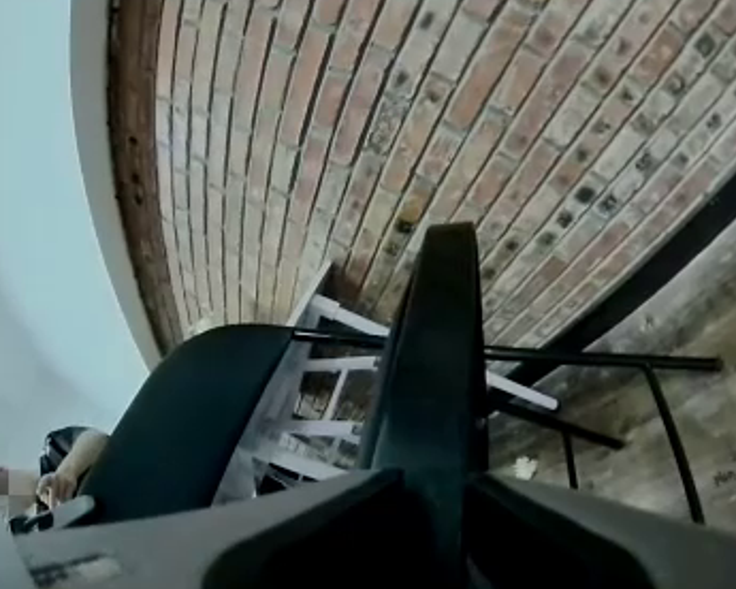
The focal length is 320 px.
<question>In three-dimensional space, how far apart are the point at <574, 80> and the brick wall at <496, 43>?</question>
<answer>Around 14.6 centimetres</answer>
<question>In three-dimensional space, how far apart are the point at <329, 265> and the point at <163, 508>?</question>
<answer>Around 60.5 centimetres</answer>
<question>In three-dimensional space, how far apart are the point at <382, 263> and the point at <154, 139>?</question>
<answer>Around 67.0 centimetres</answer>
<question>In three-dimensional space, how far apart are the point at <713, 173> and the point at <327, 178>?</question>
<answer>Around 80.6 centimetres</answer>
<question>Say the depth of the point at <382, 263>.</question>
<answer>Around 80.1 centimetres</answer>
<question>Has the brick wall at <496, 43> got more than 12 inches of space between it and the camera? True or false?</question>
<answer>True</answer>
